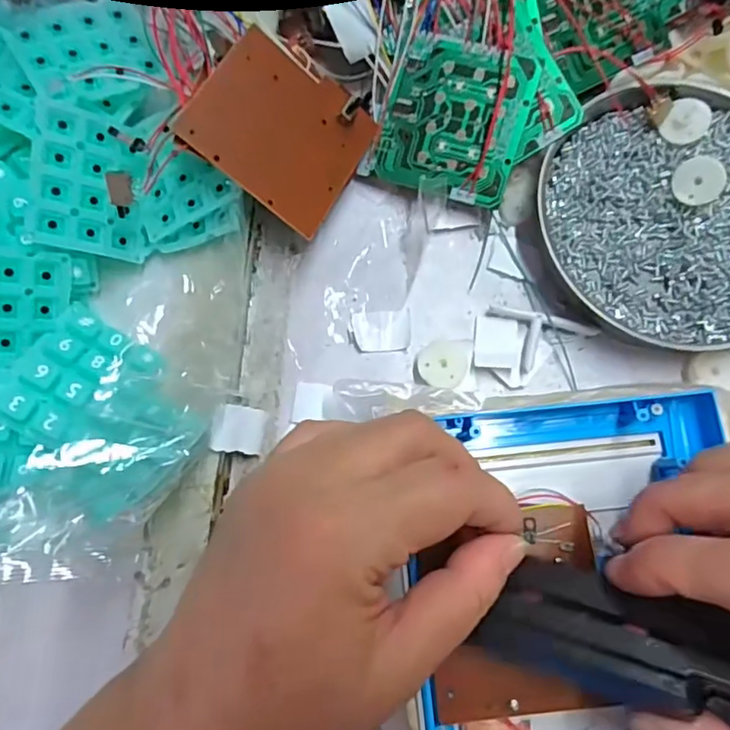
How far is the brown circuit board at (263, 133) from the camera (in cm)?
26.2
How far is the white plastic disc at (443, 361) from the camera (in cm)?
27.6
